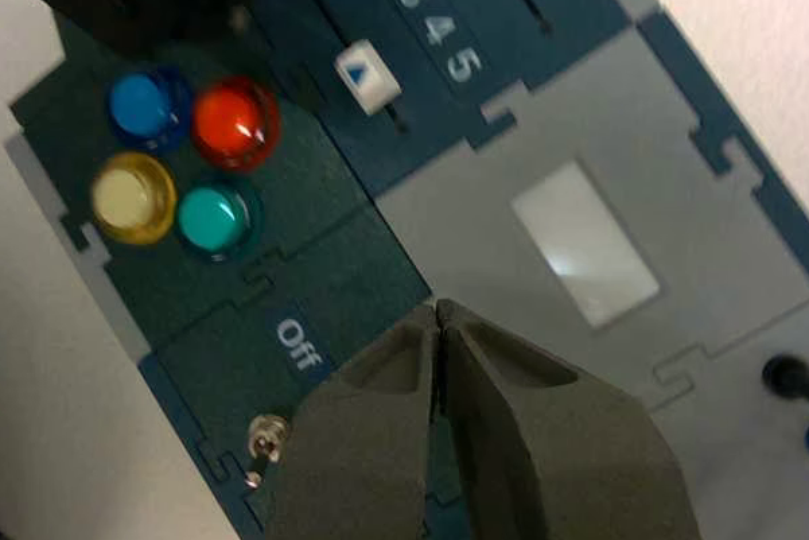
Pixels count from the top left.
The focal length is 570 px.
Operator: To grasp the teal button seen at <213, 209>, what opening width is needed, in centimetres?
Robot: 2.4
